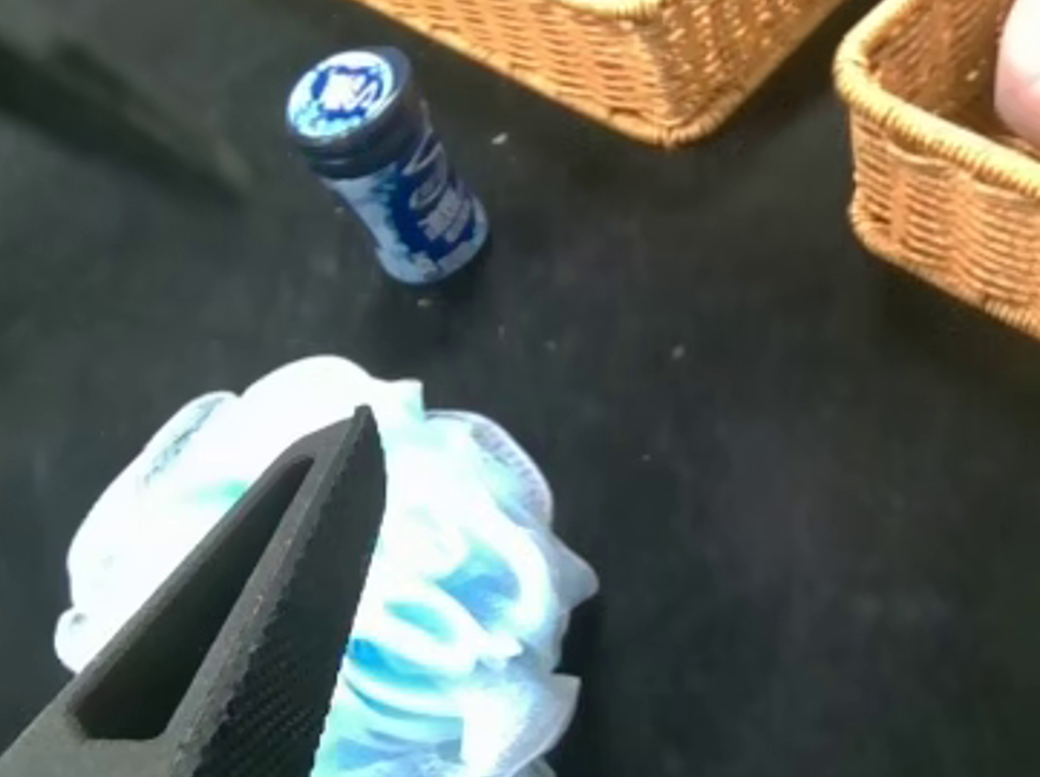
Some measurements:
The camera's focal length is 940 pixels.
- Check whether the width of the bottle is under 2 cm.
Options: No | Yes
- No
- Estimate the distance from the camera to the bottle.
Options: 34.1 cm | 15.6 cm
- 34.1 cm
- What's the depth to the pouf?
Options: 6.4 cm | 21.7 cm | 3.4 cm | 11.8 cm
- 21.7 cm
